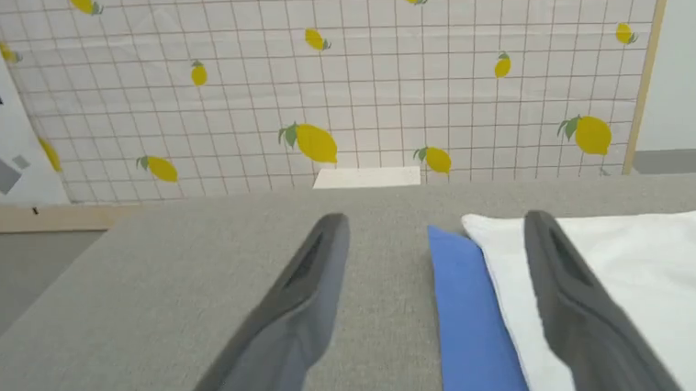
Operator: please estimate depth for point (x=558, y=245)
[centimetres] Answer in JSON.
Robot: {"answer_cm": 9.0}
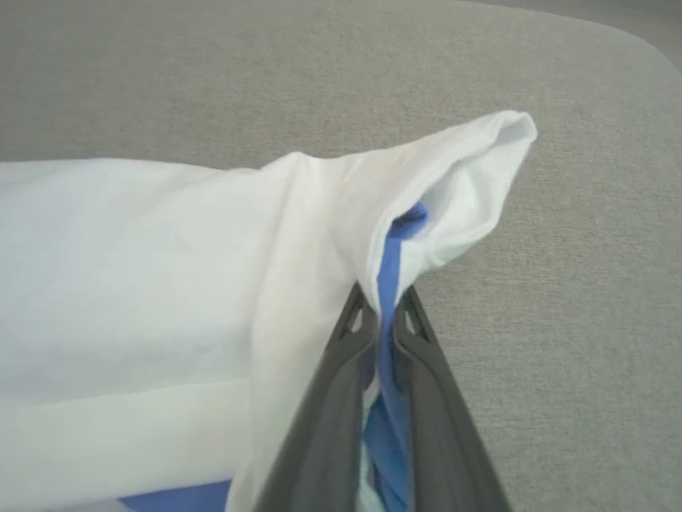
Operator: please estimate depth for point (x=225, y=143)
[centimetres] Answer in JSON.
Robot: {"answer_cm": 20.9}
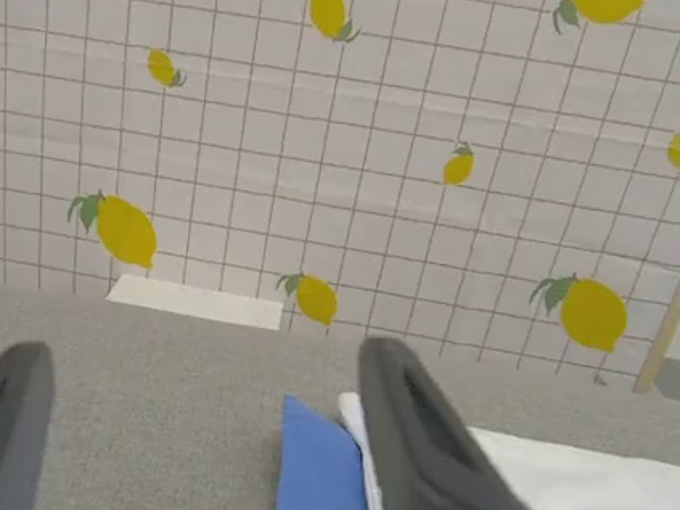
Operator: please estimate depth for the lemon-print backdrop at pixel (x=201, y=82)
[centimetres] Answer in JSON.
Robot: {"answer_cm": 91.9}
